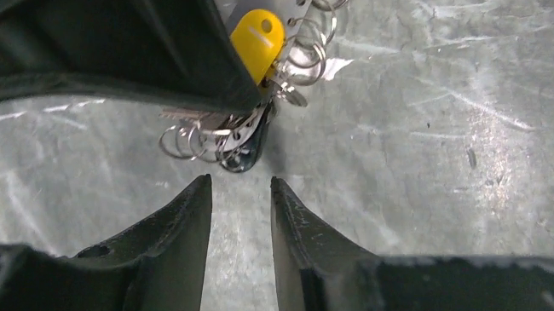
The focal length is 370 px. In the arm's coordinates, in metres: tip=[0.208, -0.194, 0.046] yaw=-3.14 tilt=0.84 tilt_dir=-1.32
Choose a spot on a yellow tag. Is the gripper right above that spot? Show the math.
Yellow tag: pixel (258, 33)
Where the gripper would land: (263, 169)
Error right in the picture ≈ 0.000 m
Error up in the picture ≈ 0.064 m
Picture right, in the arm's axes = (cos(yaw), sin(yaw)) = (cos(-3.14), sin(-3.14)) = (-1.000, -0.002)
Picture up, in the arm's axes = (-sin(yaw), cos(yaw)) = (0.002, -1.000)
Move = error right * picture right + error up * picture up = 0.000 * (-1.000, -0.002) + 0.064 * (0.002, -1.000) = (0.000, -0.064) m
Goal = tip + move = (0.208, -0.194) + (0.000, -0.064) = (0.208, -0.258) m
Length of the move = sqrt(0.000^2 + (-0.064)^2) = 0.064 m
Lined up (within 0.02 m)? 0.064 >= 0.02, so no
